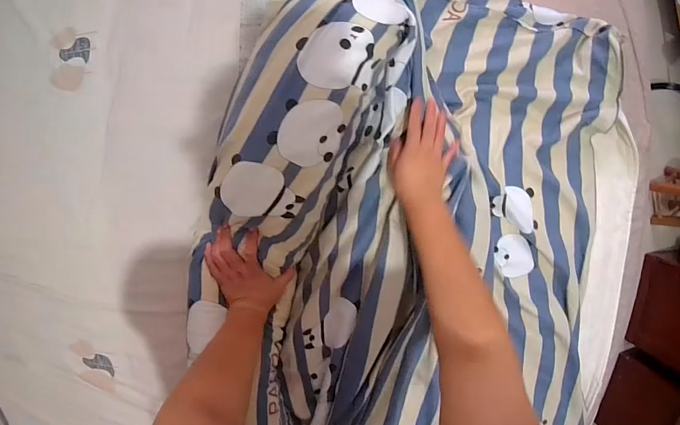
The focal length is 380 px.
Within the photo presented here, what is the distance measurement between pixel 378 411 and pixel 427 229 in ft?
1.274

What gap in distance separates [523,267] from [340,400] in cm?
41.1

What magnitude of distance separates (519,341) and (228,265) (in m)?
0.572

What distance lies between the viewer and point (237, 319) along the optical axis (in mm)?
538

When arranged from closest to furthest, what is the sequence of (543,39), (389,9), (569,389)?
(389,9) < (543,39) < (569,389)

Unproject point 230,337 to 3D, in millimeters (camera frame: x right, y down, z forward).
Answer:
(-154, 180, 504)

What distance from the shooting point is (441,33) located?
553 mm

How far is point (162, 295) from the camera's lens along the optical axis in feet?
1.987

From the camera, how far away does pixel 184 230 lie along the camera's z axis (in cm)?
59.0

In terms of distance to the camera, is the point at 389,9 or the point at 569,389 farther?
the point at 569,389

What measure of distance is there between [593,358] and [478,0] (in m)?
0.839

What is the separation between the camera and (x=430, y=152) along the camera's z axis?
1.786 ft

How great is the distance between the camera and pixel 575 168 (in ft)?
2.074

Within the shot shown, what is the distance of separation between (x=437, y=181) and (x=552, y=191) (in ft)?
0.892

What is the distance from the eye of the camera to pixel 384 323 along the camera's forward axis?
59.7 centimetres

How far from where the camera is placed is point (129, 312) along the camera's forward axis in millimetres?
600

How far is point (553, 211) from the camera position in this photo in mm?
631

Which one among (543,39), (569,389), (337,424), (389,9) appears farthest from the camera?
(569,389)

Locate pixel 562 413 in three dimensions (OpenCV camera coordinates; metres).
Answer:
(0.546, 0.501, 0.716)

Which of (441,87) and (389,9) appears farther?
(441,87)

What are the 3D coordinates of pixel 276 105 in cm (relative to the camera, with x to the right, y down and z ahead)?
(-7.6, -12.9, 44.2)

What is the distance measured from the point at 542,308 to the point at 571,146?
0.318 metres
